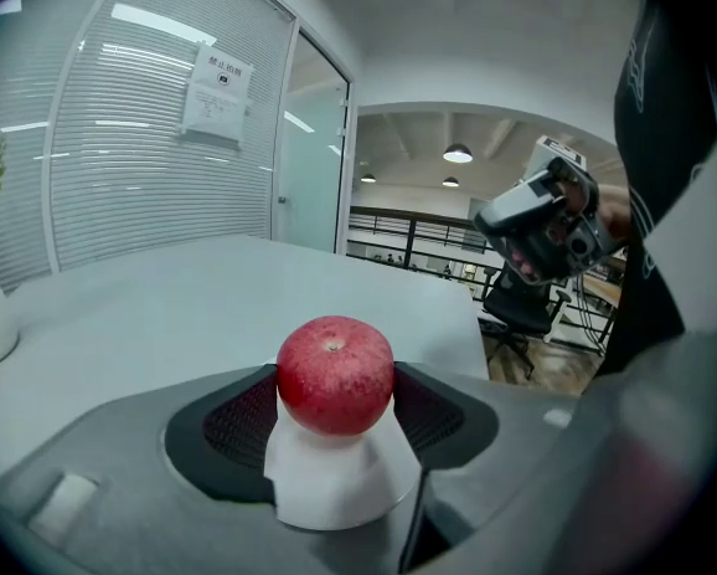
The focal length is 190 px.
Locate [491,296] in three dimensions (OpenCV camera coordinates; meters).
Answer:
(0.977, 0.076, 1.236)

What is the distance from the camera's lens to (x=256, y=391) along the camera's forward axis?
0.220 ft

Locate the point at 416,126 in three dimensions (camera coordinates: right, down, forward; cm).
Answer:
(143.5, -373.1, 342.2)

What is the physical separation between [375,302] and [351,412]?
0.255 m

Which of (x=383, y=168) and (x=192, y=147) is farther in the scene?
(x=383, y=168)

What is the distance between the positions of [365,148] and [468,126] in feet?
8.409

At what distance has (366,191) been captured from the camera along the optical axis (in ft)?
15.962

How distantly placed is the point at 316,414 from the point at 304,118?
241.1cm

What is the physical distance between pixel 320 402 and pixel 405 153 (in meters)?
5.451

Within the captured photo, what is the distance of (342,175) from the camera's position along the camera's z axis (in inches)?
67.17

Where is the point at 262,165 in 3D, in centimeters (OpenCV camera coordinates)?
(-55.5, -71.0, 87.8)

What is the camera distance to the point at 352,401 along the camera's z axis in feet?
0.257

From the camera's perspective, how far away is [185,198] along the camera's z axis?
566 mm

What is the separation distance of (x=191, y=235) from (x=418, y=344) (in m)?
0.982

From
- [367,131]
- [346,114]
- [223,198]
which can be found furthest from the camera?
[367,131]

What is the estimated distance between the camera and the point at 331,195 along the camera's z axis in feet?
5.919

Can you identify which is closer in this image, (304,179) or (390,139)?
(304,179)

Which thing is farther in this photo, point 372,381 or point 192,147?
point 192,147

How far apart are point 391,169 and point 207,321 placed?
5.323 metres

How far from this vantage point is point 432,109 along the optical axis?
139.6cm

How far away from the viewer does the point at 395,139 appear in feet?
12.530

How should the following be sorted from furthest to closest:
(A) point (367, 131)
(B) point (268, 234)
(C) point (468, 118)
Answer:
1. (A) point (367, 131)
2. (C) point (468, 118)
3. (B) point (268, 234)

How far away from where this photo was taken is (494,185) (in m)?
3.937
